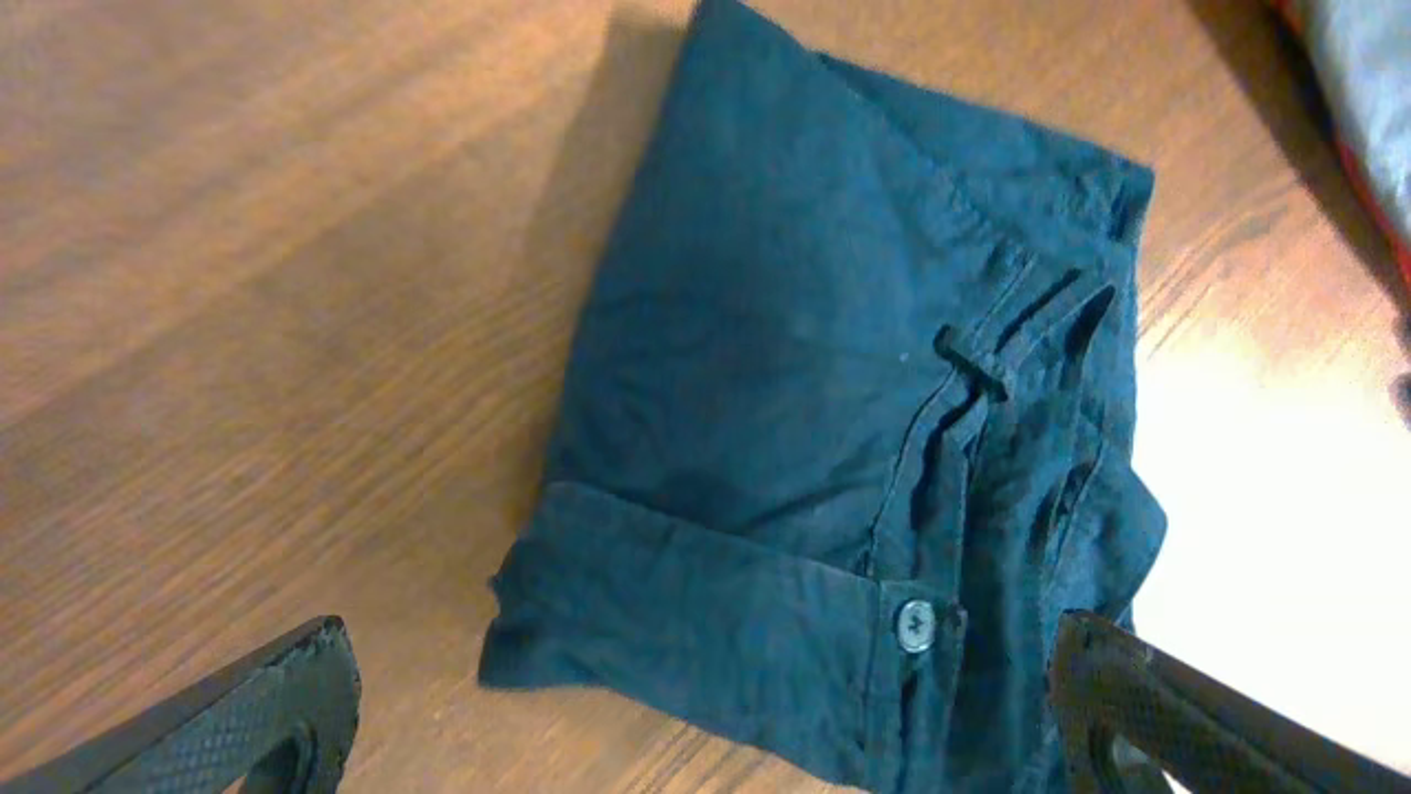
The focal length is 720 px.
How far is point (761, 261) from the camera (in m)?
0.29
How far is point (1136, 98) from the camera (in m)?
0.39
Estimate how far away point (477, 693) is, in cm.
26.2
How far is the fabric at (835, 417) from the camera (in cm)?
29.7
